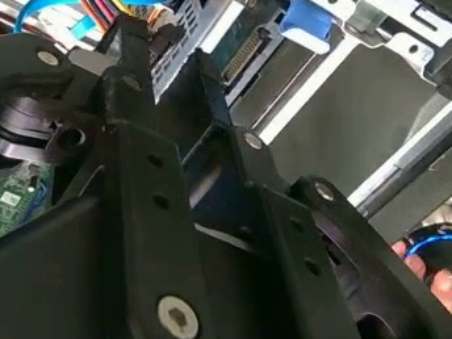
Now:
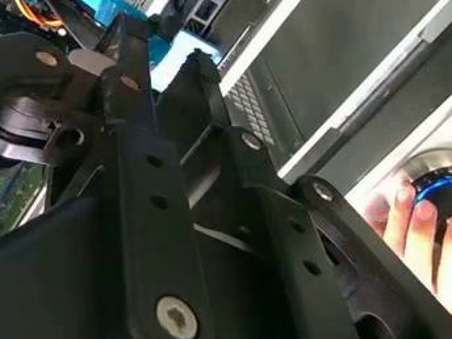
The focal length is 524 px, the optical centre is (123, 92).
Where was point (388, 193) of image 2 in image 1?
hidden
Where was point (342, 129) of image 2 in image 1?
hidden
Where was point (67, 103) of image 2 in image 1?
on the gripper
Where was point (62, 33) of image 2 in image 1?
hidden
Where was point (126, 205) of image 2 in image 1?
on the gripper
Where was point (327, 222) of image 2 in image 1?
on the gripper
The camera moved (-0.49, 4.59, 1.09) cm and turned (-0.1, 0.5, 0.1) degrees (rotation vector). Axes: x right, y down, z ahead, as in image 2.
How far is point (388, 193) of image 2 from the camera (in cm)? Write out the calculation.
Match in image 1: hidden, so can't triangulate
Estimated depth ≈ 44.3 cm
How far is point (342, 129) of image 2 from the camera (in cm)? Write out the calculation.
Match in image 1: hidden, so can't triangulate
Estimated depth ≈ 20.1 cm
